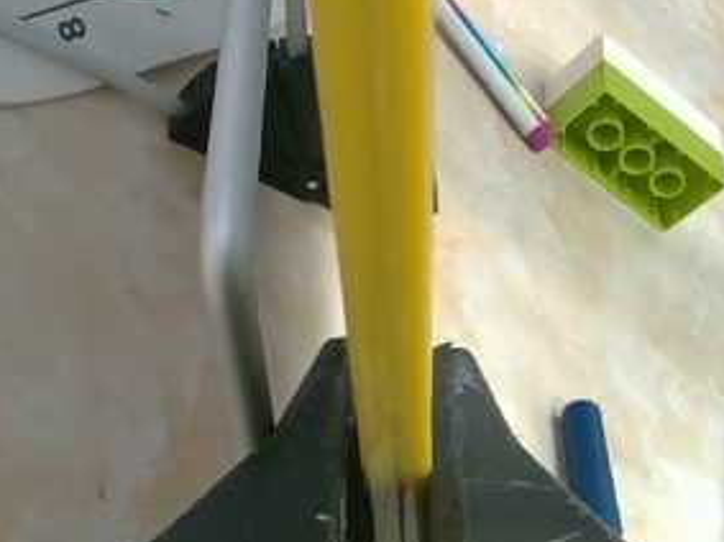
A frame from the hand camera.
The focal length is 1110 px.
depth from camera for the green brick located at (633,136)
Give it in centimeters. Around 40.4 centimeters.
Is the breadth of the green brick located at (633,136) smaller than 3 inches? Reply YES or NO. YES.
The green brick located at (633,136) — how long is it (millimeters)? Around 73 millimeters.
